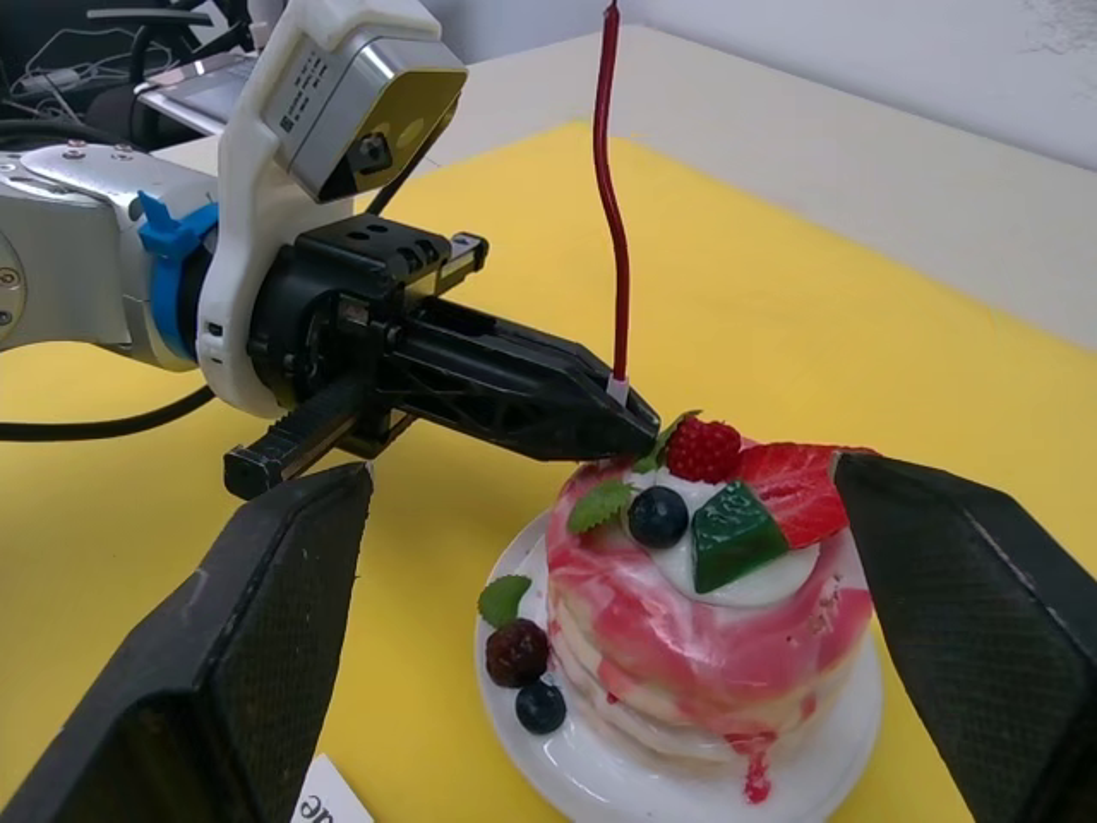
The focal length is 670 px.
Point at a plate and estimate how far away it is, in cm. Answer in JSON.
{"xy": [585, 772], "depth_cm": 18.2}
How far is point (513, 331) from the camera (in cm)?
18.0
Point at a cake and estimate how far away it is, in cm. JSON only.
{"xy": [710, 607], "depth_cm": 15.4}
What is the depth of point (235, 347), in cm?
17.1
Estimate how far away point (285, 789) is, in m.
0.07
